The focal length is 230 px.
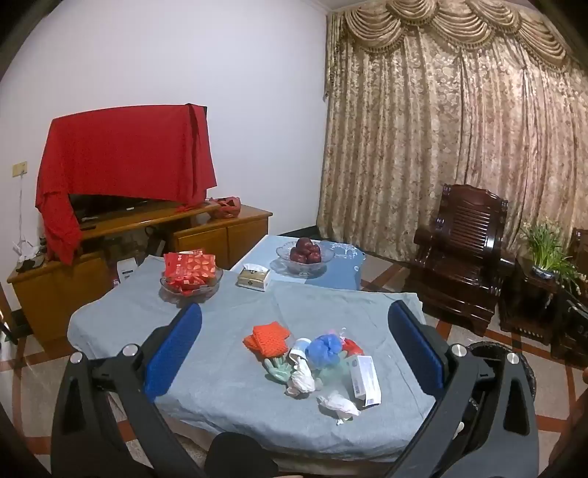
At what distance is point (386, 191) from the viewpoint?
2415 mm

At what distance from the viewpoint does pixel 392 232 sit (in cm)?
246.7

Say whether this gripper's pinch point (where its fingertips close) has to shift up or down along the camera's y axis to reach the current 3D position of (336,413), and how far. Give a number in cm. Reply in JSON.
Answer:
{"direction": "down", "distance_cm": 35.4}

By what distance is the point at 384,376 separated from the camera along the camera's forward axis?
0.490m

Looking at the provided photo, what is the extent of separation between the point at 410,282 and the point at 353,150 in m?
1.758

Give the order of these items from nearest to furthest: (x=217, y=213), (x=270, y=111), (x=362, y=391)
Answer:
(x=362, y=391), (x=217, y=213), (x=270, y=111)

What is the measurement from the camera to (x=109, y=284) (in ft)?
3.351

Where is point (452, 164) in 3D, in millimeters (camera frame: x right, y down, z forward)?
(1567, -772, 1781)

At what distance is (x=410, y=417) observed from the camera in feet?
1.161

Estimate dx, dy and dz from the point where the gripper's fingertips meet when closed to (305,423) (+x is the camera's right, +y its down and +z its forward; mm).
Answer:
(21, 360, 241)

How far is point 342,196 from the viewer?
2.804 m

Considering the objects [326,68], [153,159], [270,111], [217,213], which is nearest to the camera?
[153,159]

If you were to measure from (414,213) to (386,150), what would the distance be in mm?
788

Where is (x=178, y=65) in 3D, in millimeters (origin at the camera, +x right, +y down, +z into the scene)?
(-942, -1412, 1210)

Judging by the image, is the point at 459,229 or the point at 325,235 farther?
the point at 325,235

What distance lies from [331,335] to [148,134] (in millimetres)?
1467

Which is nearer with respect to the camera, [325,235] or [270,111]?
[270,111]

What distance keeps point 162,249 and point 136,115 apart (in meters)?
0.983

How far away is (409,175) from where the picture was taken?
2191mm

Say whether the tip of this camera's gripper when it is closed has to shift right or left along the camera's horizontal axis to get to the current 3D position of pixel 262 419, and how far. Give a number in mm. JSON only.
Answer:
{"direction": "left", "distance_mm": 73}

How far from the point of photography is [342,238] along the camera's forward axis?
9.579ft

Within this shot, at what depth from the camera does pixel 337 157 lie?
2.744 m

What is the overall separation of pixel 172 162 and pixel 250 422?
4.752 ft

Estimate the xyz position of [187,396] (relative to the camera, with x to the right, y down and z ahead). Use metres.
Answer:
(-0.260, 0.371, 0.399)

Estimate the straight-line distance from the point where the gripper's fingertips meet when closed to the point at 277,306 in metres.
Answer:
0.695

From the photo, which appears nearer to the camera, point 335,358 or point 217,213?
point 335,358

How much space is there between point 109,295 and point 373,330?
3.513ft
